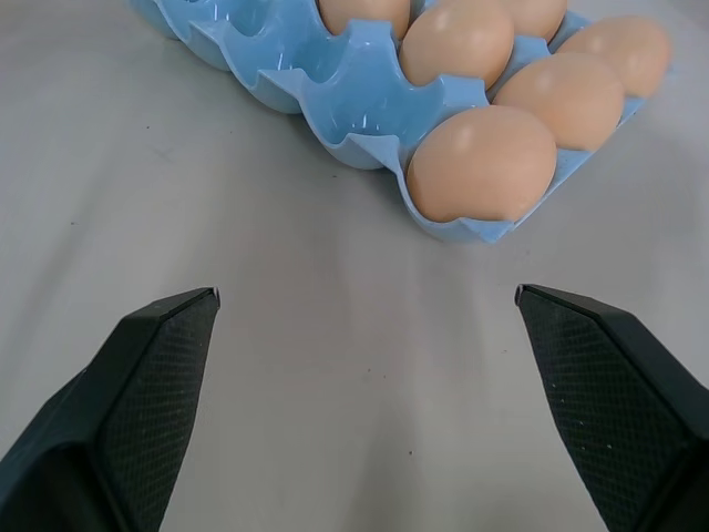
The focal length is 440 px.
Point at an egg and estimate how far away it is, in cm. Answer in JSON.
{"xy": [485, 165], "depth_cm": 14.6}
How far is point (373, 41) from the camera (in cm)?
16.5
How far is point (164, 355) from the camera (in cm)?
7.2
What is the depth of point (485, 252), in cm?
16.6
